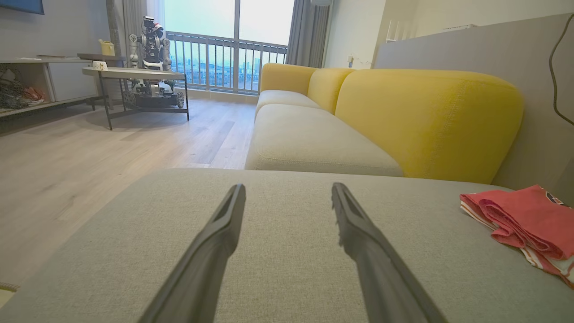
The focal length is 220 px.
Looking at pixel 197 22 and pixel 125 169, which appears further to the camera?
pixel 197 22

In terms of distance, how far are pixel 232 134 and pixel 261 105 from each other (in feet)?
1.339

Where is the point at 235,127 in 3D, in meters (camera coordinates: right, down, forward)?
(-0.532, -0.457, 2.268)

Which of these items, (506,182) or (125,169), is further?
(125,169)

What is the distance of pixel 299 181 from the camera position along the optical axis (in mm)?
492

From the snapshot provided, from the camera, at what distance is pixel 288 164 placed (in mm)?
715

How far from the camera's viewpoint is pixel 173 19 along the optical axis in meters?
3.372

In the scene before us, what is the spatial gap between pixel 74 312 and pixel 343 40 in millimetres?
3015

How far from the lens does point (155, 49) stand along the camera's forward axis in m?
2.402

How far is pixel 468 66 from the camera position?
915 millimetres

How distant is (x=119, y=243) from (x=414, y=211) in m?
0.479

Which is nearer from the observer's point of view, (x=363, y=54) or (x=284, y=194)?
(x=284, y=194)

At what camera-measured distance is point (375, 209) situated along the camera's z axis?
0.399 metres

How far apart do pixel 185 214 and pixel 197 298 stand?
12.57 inches

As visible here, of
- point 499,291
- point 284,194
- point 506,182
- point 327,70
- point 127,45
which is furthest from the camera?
point 127,45

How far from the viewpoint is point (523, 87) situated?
69.2 cm

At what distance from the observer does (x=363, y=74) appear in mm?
1368

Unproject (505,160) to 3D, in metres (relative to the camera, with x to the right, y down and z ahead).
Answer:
(0.777, -0.037, 0.748)

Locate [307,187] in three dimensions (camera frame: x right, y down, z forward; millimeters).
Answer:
(43, 34, 461)

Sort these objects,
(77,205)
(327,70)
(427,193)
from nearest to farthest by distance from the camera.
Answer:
(427,193) → (77,205) → (327,70)

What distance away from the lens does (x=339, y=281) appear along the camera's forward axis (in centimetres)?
26.1

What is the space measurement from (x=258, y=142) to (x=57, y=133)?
1786 mm

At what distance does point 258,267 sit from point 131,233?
18.9cm
